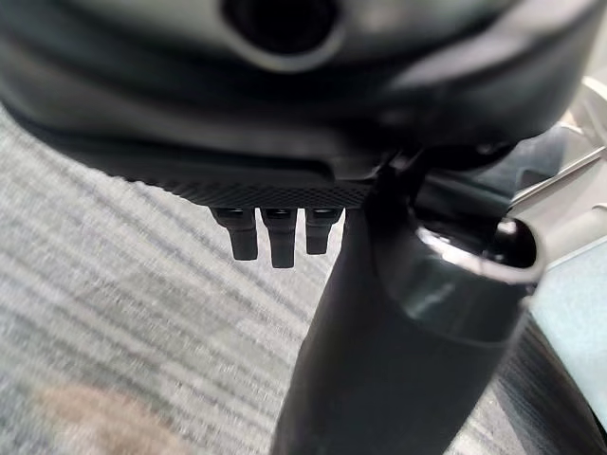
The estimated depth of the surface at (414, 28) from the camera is 4 cm.
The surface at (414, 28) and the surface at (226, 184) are 5 cm apart.
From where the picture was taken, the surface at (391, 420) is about 6 cm away.
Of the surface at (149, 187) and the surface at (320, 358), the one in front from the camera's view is the surface at (320, 358).
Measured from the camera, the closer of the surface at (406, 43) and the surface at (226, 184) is the surface at (406, 43).
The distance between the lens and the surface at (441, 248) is 5 cm.
